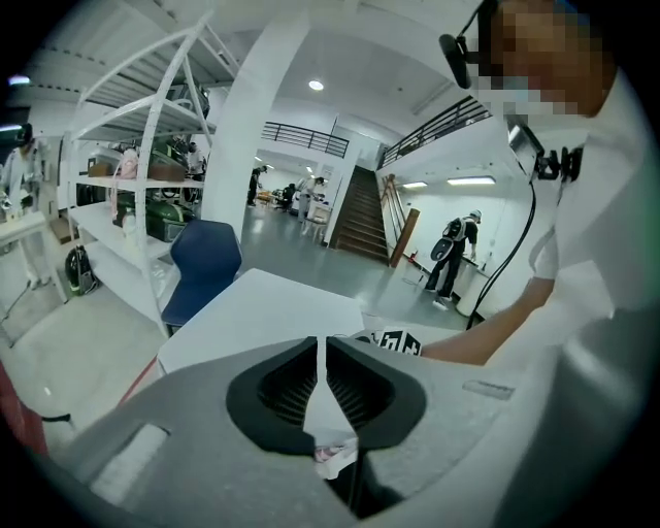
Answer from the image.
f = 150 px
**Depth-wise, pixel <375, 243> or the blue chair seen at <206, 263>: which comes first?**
The blue chair seen at <206, 263>.

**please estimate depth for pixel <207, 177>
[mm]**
805 mm.

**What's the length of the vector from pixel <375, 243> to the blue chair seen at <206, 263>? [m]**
3.270 m.

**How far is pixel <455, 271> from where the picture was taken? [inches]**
89.2 in.

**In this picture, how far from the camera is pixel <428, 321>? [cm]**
163.0 cm.

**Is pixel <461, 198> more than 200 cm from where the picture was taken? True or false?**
True.

